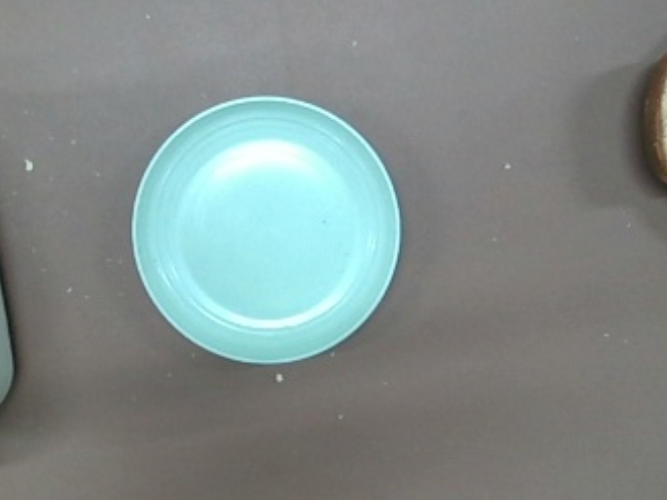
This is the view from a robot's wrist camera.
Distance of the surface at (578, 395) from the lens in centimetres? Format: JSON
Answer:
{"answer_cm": 63.5}
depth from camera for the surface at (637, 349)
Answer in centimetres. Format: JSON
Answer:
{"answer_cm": 63.4}
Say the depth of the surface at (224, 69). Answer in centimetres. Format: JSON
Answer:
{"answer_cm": 59.0}
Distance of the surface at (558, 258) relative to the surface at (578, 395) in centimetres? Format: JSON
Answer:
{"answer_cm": 11.3}
